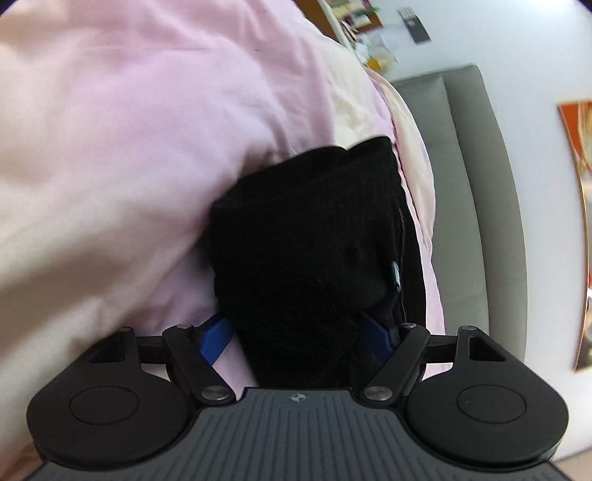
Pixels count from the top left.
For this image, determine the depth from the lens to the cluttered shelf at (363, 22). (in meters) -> Maybe 1.126 meters.
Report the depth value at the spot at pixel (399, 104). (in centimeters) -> It's 73.4 centimeters away.
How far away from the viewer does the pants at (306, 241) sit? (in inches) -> Maybe 4.5 inches.
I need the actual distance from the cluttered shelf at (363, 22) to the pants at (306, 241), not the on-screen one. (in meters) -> Roughly 1.636 meters.
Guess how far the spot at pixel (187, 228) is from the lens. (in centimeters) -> It's roughly 12.2 centimeters from the lens.
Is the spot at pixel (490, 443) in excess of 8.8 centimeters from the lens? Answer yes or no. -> no
